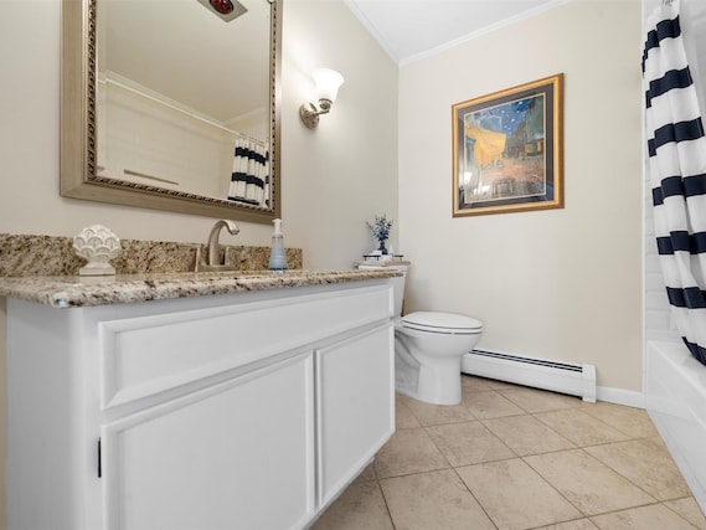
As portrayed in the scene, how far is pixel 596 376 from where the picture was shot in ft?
5.73

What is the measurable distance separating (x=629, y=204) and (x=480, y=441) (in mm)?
1522

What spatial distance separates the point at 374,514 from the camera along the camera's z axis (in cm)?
103

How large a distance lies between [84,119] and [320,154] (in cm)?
104

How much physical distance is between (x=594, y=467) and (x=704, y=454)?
1.19ft

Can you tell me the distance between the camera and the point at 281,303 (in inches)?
30.0

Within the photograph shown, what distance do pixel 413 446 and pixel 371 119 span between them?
1997 millimetres

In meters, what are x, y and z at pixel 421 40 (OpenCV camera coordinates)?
(0.51, -1.64, 2.26)

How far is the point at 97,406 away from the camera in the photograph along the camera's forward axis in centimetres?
48

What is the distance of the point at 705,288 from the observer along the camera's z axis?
108cm

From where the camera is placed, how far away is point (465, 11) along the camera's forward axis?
198 centimetres

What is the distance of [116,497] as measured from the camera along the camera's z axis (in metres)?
0.50

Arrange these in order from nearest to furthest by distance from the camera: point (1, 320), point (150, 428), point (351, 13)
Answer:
point (150, 428) < point (1, 320) < point (351, 13)

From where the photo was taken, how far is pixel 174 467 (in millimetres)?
568

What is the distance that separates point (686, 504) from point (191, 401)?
5.22 ft

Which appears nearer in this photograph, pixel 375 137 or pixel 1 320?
pixel 1 320

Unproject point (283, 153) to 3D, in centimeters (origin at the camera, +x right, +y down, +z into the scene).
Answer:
(-33, -54, 152)

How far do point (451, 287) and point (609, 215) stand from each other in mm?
1037

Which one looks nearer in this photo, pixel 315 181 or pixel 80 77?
pixel 80 77

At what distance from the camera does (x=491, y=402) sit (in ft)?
5.81

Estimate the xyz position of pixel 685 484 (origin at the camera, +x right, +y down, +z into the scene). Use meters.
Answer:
(1.23, 0.81, 1.09)

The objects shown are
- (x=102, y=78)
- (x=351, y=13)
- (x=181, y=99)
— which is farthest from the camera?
(x=351, y=13)
